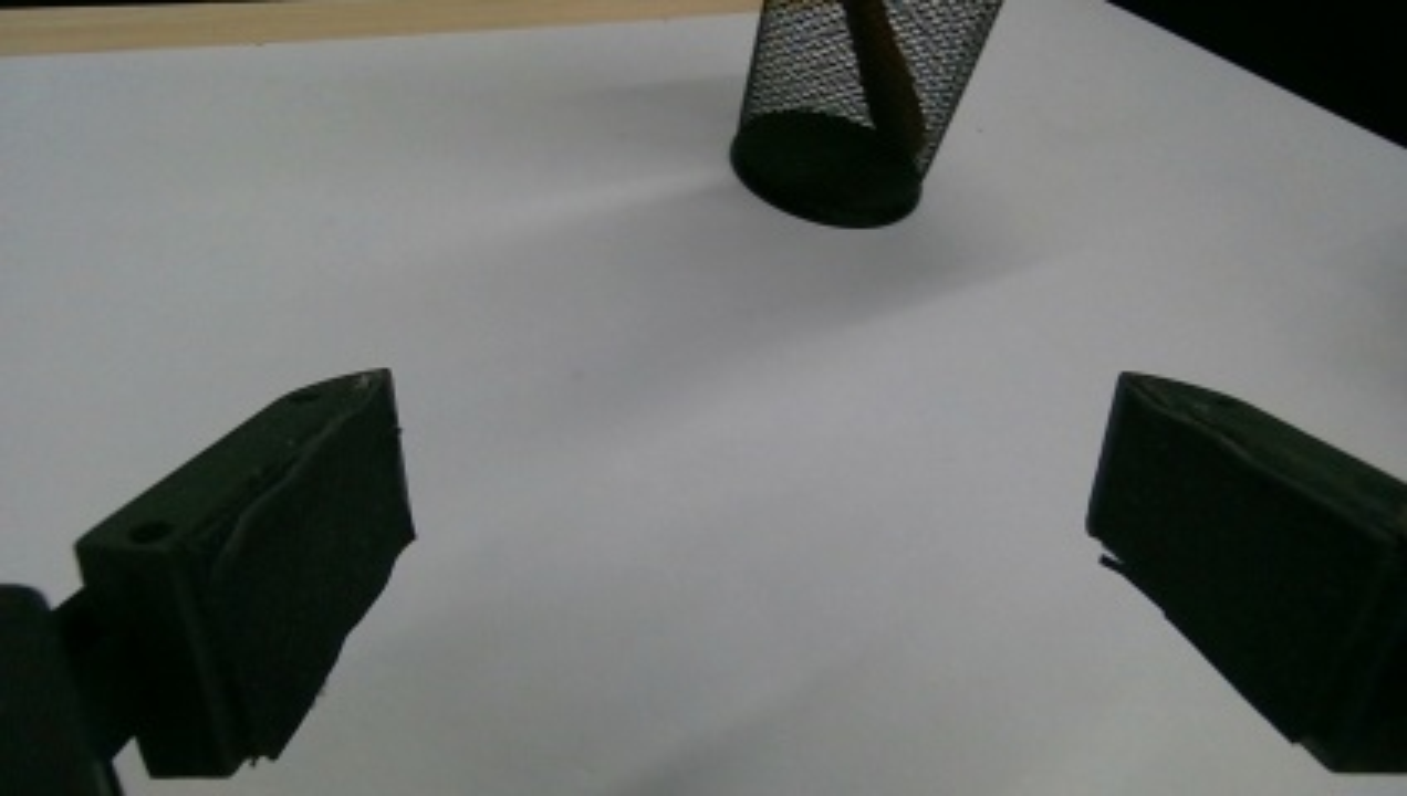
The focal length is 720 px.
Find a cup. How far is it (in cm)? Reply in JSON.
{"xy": [831, 101], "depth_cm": 25.2}
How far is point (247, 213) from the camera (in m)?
0.231
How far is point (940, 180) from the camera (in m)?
0.323
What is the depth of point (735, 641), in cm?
16.3
